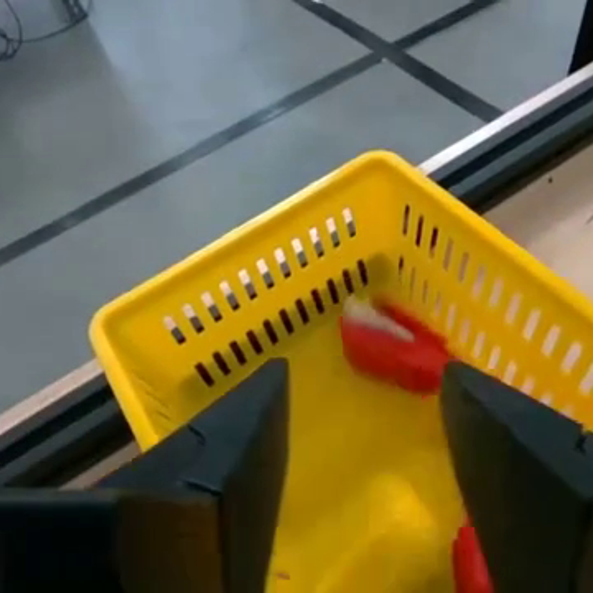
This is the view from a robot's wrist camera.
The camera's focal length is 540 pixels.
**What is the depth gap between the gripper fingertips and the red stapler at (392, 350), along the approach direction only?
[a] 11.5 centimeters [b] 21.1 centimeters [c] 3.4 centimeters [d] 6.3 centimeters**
d

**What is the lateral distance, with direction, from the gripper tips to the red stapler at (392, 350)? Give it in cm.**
Right: 1.3 centimeters.

